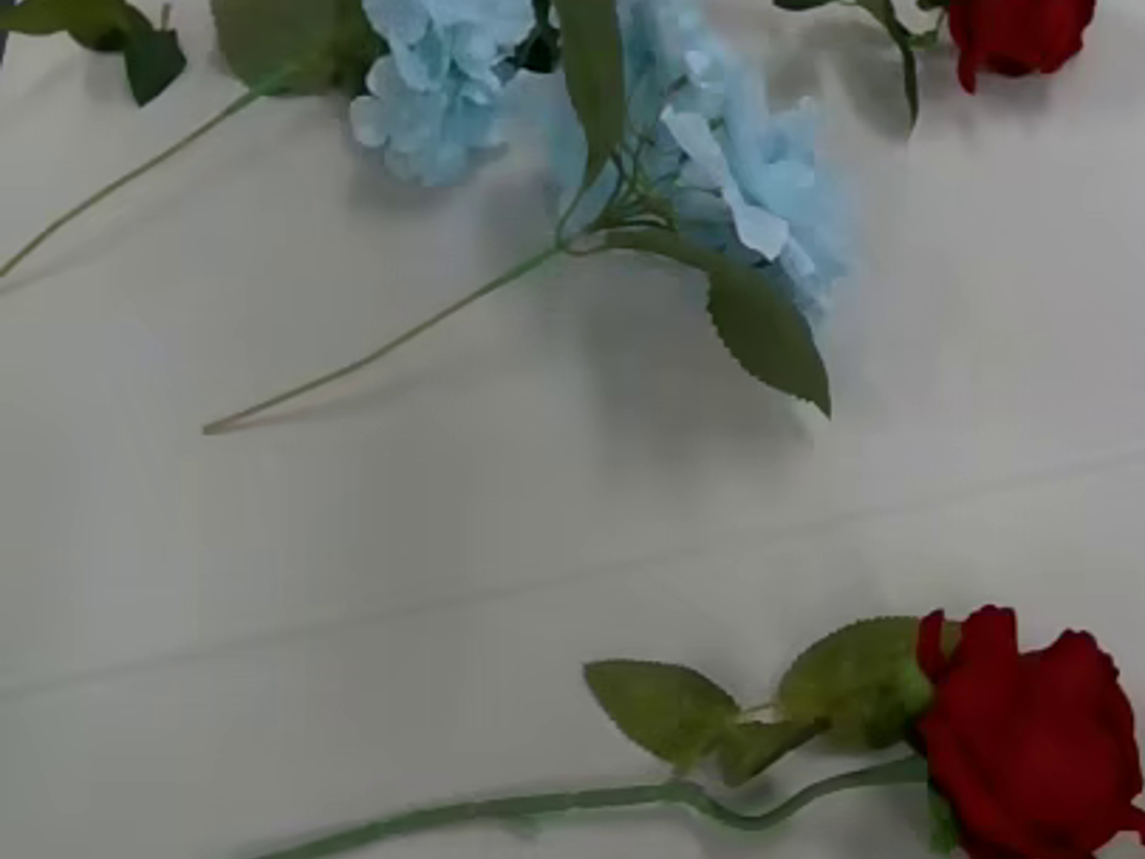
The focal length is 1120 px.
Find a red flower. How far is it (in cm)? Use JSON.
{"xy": [1053, 753], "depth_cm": 30.8}
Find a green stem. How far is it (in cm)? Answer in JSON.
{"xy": [903, 772], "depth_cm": 37.5}
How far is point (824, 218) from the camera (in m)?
0.42
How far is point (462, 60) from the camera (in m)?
0.51
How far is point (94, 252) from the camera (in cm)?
54.6
